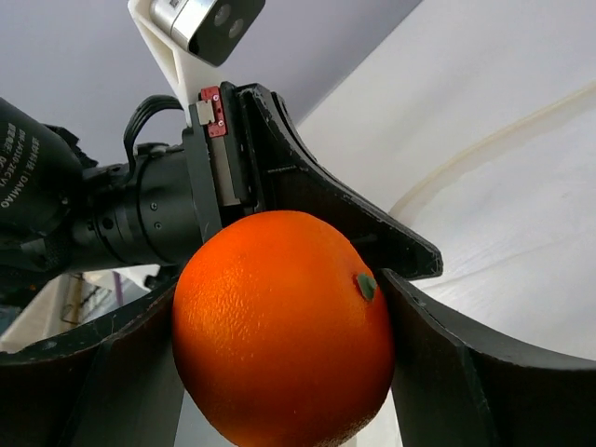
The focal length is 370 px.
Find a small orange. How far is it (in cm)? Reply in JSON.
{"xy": [284, 353], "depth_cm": 8.8}
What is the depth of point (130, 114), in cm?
56.5
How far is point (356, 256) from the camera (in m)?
0.11
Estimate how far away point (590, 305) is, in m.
0.26
